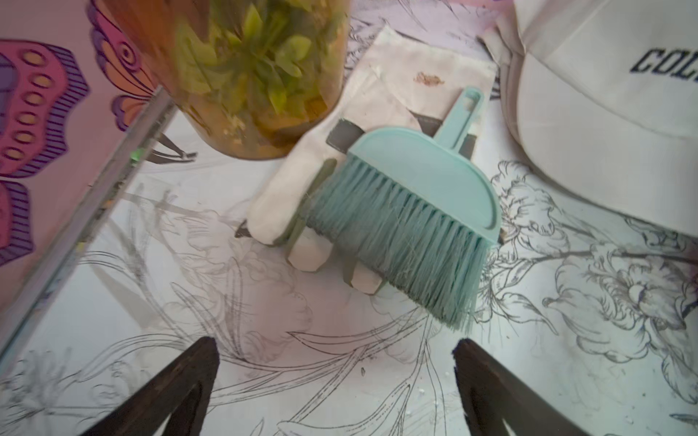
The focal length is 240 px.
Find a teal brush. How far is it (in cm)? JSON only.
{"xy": [407, 210], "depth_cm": 17.4}
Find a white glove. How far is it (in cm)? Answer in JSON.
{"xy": [397, 82], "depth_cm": 24.2}
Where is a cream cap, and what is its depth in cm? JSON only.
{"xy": [604, 113], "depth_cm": 19.1}
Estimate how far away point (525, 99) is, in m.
0.21
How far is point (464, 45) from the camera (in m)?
0.27
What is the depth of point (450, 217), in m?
0.17
